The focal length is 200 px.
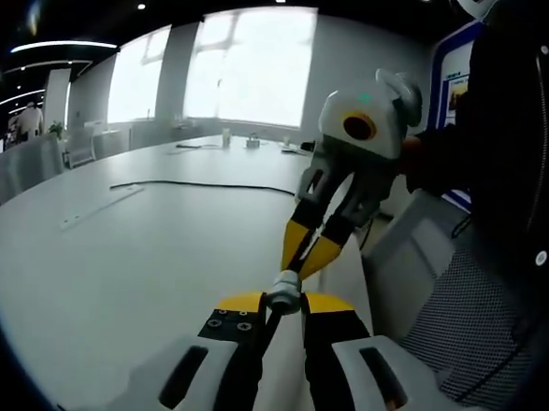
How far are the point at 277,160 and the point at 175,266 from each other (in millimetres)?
906

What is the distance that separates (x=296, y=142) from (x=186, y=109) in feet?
5.970

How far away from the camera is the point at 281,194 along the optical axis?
0.589m

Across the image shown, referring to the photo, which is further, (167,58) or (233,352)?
(167,58)

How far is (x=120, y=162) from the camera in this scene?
0.725m

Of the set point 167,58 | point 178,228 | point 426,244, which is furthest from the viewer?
point 167,58

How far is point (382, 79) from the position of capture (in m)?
0.128

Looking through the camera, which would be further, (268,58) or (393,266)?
(268,58)

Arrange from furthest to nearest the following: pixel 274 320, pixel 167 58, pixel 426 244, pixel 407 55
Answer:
pixel 167 58 → pixel 407 55 → pixel 426 244 → pixel 274 320

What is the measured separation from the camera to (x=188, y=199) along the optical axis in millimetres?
476

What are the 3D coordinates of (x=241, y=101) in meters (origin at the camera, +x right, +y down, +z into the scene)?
(-0.455, -1.408, 2.397)

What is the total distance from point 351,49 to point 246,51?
1.376 m

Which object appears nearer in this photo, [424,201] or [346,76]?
[424,201]

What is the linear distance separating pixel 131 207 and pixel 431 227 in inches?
23.55

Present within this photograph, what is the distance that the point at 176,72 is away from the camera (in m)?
2.341

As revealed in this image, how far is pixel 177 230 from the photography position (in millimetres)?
345

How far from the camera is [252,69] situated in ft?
7.138

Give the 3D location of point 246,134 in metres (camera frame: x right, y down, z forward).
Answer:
(-0.387, -0.970, 2.556)

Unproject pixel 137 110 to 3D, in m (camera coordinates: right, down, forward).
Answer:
(-2.578, -1.757, 2.742)

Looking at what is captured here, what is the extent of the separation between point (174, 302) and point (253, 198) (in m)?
0.365

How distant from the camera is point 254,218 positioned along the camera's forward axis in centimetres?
43.4

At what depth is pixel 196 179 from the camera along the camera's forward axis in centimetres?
62.1

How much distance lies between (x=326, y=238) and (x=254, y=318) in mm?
99
